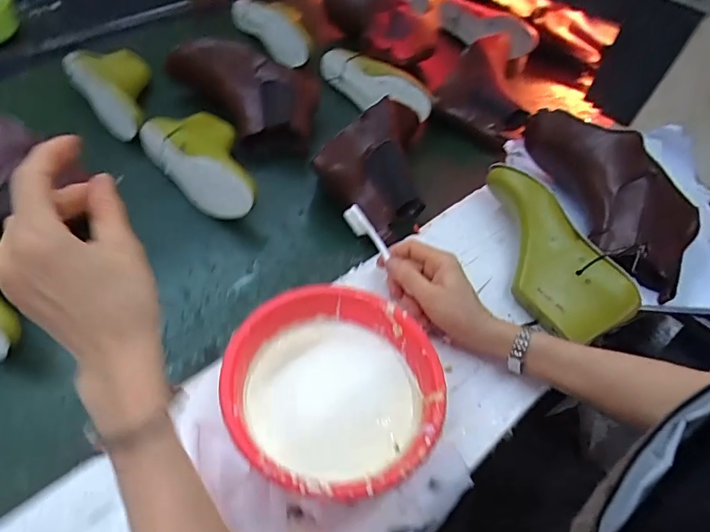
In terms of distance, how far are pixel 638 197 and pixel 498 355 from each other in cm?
29.0

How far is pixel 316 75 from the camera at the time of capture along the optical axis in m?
0.879

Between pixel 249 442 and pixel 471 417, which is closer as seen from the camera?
pixel 249 442

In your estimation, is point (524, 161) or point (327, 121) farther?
point (327, 121)

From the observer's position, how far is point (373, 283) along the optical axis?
58.5 centimetres

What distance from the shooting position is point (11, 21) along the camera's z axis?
0.790 metres

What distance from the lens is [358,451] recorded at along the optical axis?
429 millimetres

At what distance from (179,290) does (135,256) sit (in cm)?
28.6

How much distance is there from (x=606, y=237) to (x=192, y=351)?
1.709 feet

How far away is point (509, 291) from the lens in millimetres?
586

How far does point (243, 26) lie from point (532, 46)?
1.939 feet

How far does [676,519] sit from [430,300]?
0.308 metres

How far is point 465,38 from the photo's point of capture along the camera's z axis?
1103 millimetres

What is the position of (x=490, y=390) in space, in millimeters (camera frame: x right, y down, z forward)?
(142, 132, 502)

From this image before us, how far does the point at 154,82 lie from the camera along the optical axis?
834 millimetres

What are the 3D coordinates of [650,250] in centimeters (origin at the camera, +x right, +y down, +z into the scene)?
(35.8, -1.8, 59.0)

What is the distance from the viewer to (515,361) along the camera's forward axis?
19.23 inches

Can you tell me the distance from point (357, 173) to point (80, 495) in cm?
47.3

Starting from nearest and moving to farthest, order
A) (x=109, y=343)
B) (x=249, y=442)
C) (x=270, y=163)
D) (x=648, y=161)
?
1. (x=109, y=343)
2. (x=249, y=442)
3. (x=648, y=161)
4. (x=270, y=163)

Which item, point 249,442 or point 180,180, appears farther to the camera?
point 180,180

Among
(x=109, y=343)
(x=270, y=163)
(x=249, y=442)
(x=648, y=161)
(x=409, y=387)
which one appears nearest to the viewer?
(x=109, y=343)

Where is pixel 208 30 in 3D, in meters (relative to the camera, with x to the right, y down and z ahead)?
(-0.318, -0.510, 1.026)

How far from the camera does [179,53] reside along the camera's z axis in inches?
31.00
